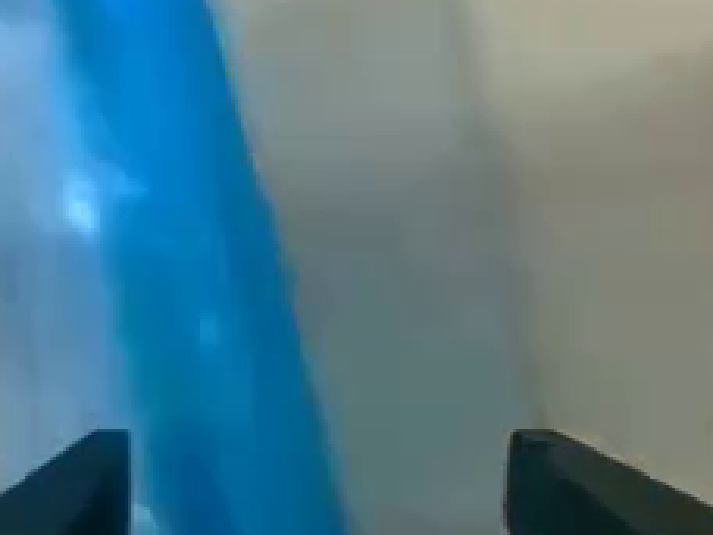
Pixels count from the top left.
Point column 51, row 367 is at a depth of 269mm.
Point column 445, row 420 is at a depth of 202mm.
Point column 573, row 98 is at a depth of 190mm.
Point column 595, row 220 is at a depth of 187mm.
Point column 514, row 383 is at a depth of 194mm.
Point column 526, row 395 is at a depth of 193mm.
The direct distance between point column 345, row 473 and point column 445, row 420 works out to 27mm.
